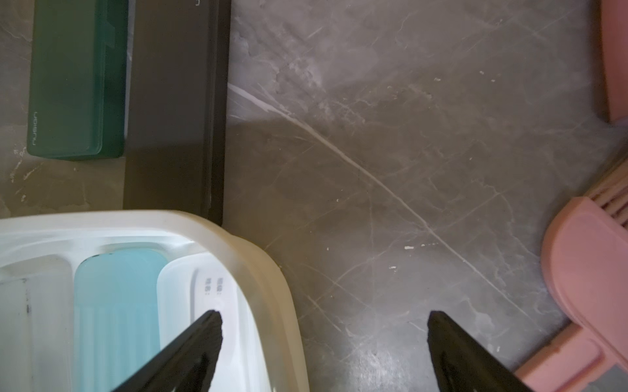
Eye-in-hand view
**Question:** What's the depth of the spot at (518, 232) in this frame in mm? No need to be exact.
**Answer:** 144

**Question:** how far the spot at (159, 270) from the spot at (572, 37)
(in mm) No need to be exact.
**Answer:** 334

**Question:** Tell me the distance from the camera to the spot at (94, 84). (in mm) No need to be exact.
**Answer:** 188

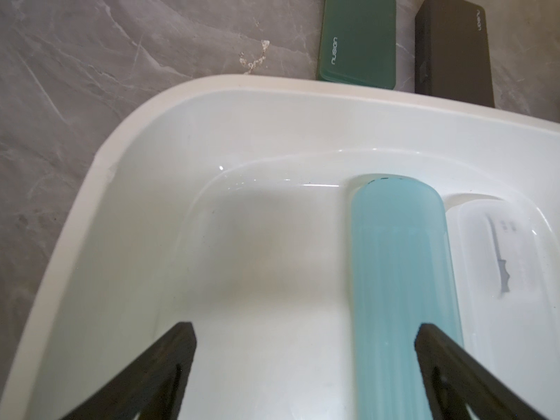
**Question:** What's the depth of the spot at (554, 49) in this frame in mm? No need to be exact.
**Answer:** 269

**Question:** how far the spot at (393, 214) from the spot at (272, 85)
(in mm) No need to be exact.
**Answer:** 123

**Question:** Tell me the distance from the camera to the spot at (272, 85). (in mm) No need to be exact.
**Answer:** 114

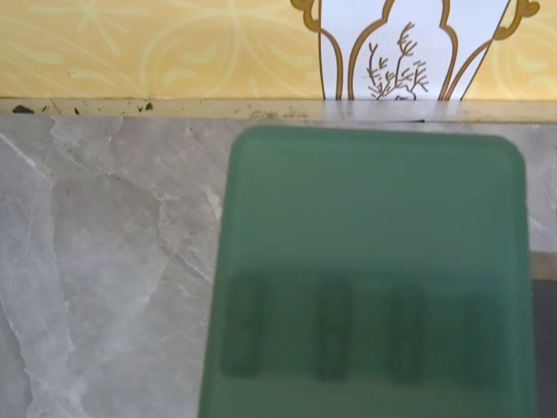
**Question:** What's the depth of the spot at (375, 253) in this frame in mm? No need to be exact.
**Answer:** 79

**Question:** how far the spot at (230, 134) from the spot at (470, 415)
(in mm) No need to be exact.
**Answer:** 275

**Question:** Tell me the distance from the camera to the spot at (470, 415). (in mm) No need to be exact.
**Answer:** 66

